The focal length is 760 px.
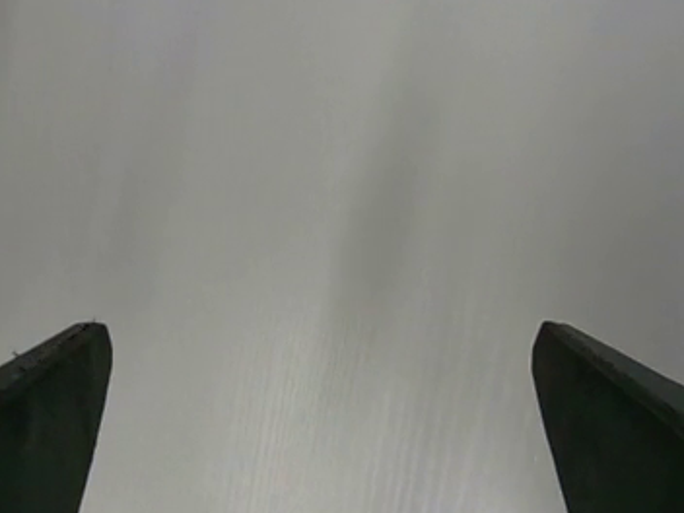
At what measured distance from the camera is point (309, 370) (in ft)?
1.069

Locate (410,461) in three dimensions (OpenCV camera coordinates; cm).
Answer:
(2.8, 8.3, 30.9)

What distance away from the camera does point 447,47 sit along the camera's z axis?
32.4 centimetres

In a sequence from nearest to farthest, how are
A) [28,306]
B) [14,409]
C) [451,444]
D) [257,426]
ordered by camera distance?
[14,409]
[451,444]
[257,426]
[28,306]

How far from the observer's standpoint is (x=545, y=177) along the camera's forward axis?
0.306 meters

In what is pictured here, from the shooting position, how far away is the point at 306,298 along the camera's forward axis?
1.082 feet

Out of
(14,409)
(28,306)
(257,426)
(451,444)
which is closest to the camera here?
(14,409)

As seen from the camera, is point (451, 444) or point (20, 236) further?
point (20, 236)

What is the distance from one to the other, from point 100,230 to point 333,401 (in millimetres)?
142

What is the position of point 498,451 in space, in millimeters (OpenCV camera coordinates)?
(61, 76, 299)

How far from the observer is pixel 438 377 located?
30.9 cm

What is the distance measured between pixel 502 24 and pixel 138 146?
17.7 cm

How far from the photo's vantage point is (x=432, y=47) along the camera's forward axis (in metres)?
0.326

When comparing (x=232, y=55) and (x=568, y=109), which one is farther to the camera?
(x=232, y=55)

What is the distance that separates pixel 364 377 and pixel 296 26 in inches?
6.36

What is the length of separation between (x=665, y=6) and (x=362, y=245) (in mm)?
154

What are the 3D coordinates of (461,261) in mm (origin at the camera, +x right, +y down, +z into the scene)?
(49, 2, 312)

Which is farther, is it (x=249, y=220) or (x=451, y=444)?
(x=249, y=220)

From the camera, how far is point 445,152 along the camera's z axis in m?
0.319

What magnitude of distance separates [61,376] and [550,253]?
8.65 inches

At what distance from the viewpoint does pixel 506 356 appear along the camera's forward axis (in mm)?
302

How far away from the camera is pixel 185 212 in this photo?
13.88 inches

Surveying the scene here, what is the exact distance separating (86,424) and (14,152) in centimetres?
28.9
